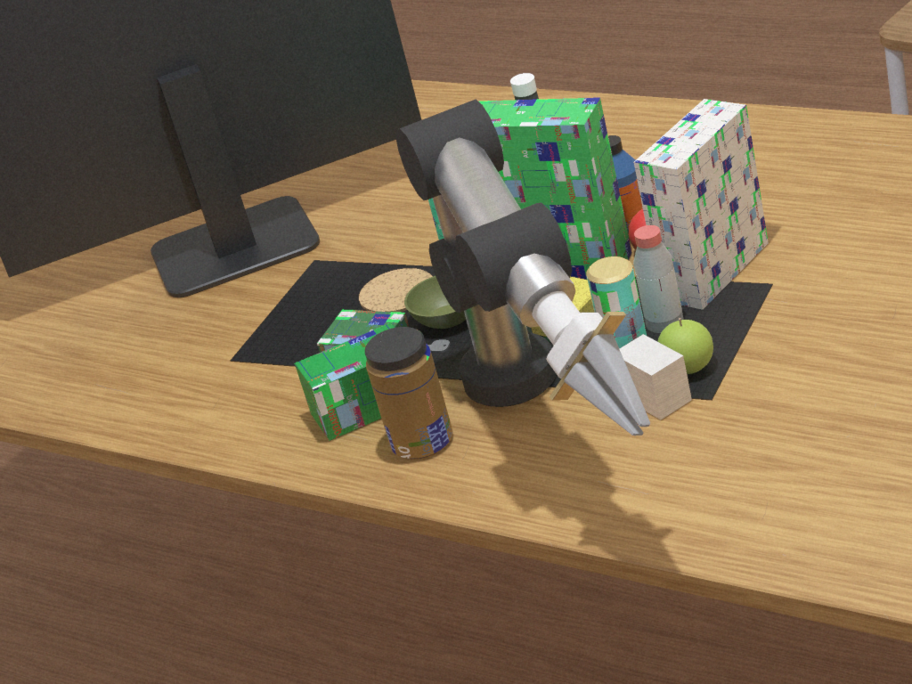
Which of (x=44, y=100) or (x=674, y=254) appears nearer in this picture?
(x=674, y=254)

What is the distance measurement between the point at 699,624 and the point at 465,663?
347 millimetres

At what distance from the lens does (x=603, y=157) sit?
7.812ft

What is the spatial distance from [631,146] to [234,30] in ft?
1.868

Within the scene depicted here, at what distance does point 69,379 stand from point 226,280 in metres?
0.259

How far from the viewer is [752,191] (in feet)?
7.804

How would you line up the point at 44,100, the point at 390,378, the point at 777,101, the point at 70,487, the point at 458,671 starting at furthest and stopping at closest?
the point at 777,101 → the point at 70,487 → the point at 458,671 → the point at 44,100 → the point at 390,378

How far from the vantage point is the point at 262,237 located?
2721 mm

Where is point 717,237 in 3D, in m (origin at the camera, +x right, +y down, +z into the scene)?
(0.311, -0.125, 2.338)

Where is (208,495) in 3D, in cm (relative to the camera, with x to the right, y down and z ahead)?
(-42.6, 26.5, 338.2)

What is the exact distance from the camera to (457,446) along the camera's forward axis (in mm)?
2229

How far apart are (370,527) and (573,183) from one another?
1009 mm

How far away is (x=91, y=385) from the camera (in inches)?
99.07

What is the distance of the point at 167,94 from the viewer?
2563 mm

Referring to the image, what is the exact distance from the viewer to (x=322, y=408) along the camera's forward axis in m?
2.267

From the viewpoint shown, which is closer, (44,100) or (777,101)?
(44,100)

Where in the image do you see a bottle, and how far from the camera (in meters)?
(655,280), 2.282 meters

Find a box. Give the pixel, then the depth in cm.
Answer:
(704,198), 229.9 cm

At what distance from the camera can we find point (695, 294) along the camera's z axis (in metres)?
2.337
